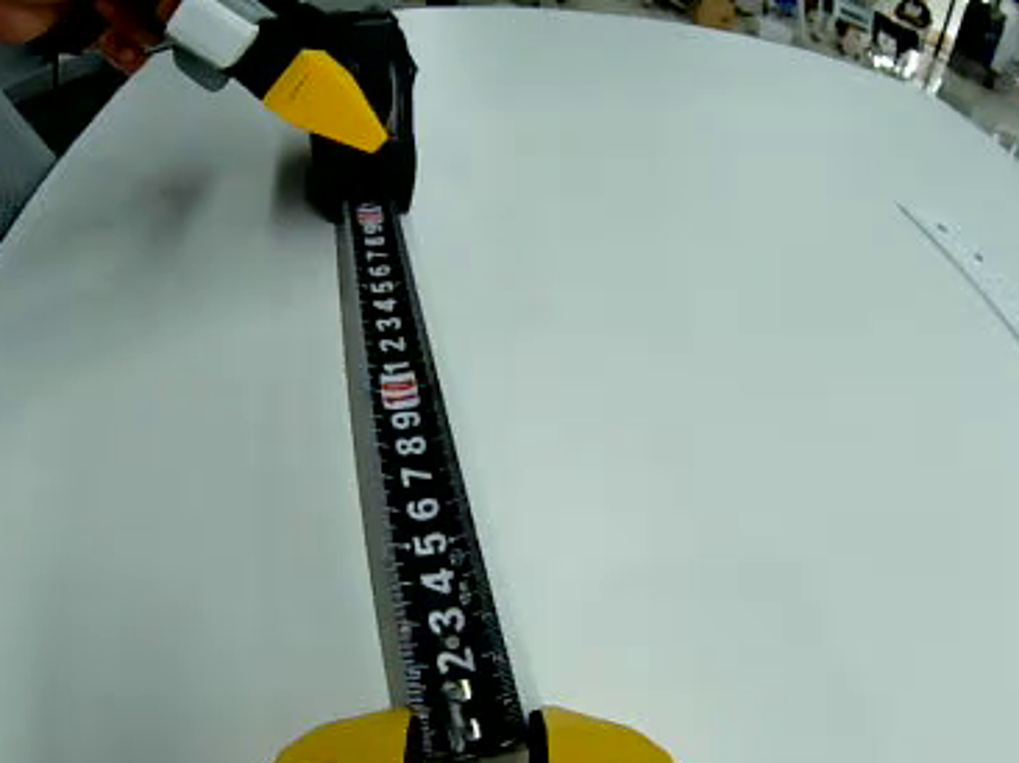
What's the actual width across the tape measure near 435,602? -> roughly 2.6 centimetres
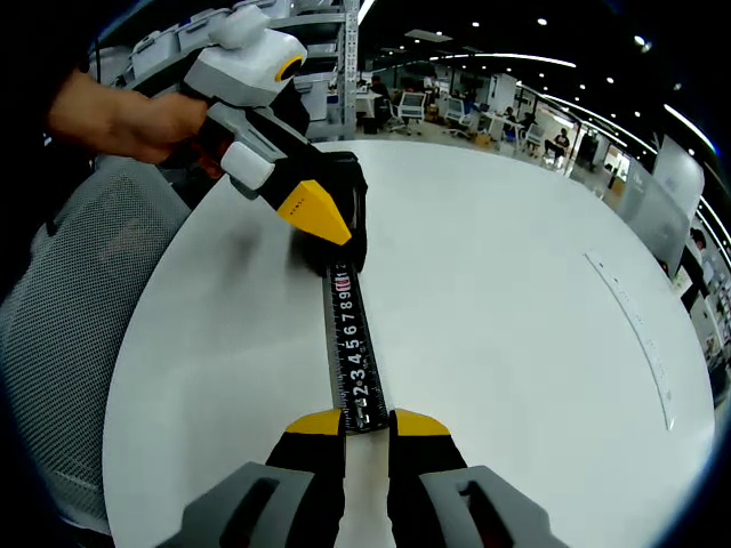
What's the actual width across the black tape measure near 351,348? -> roughly 2.4 centimetres
